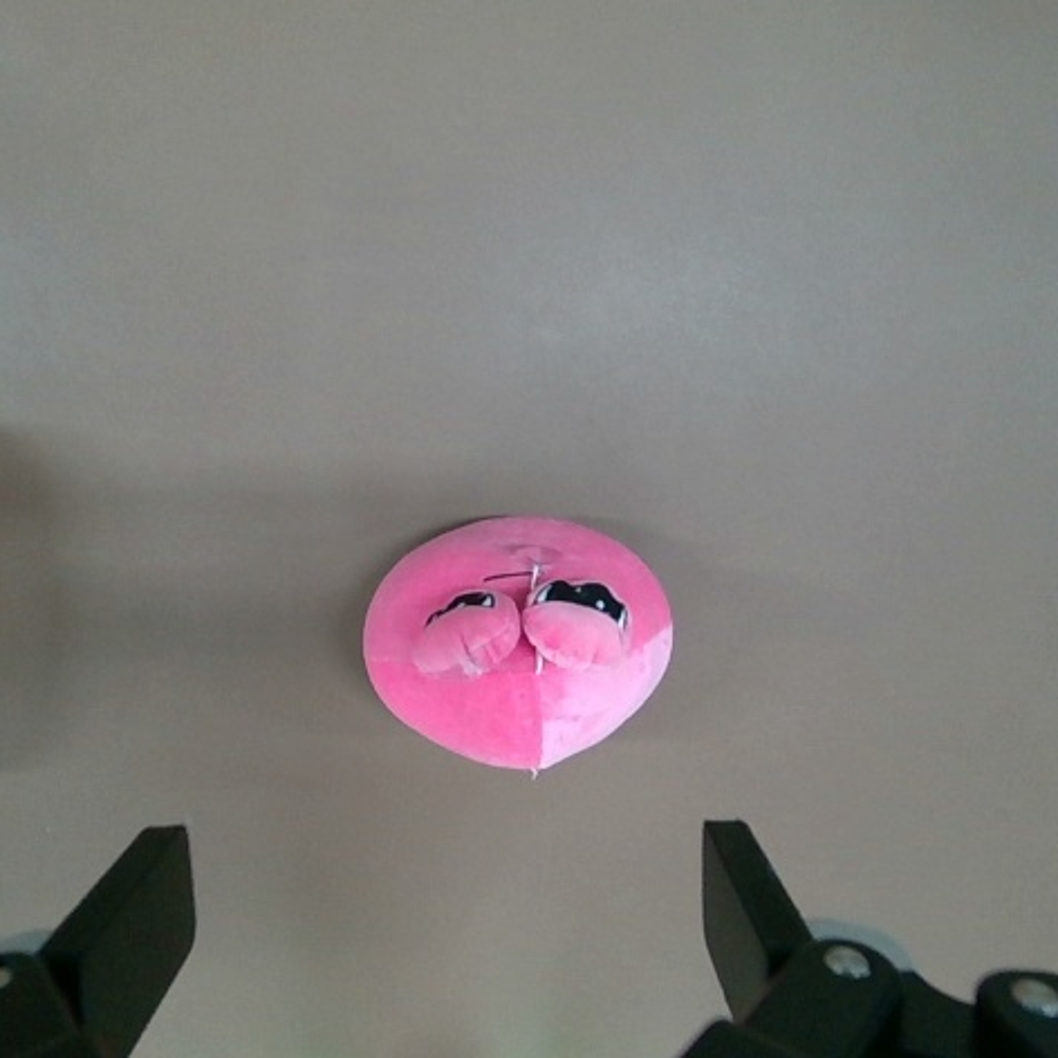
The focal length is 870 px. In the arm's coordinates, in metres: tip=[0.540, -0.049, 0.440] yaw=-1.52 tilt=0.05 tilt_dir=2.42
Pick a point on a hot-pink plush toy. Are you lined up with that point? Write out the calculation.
Hot-pink plush toy: at (523, 630)
Going straight down, the gripper lands at: (501, 532)
Offset right in the image ≈ 0.013 m
Offset up in the image ≈ -0.038 m
Image right, in the arm's axes = (cos(yaw), sin(yaw)) = (cos(-1.52), sin(-1.52)) = (0.051, -0.999)
Image up, in the arm's axes = (-sin(yaw), cos(yaw)) = (0.999, 0.051)
Move = offset right × image right + offset up × image up = 0.013 × (0.051, -0.999) + (-0.038) × (0.999, 0.051) = (-0.037, -0.015) m
Target = tip + move = (0.540, -0.049) + (-0.037, -0.015) = (0.503, -0.064) m
Distance to move = √((-0.037)² + (-0.015)²) = 0.040 m
Lined up (within 0.02 m)? 0.040 ≥ 0.02, so no
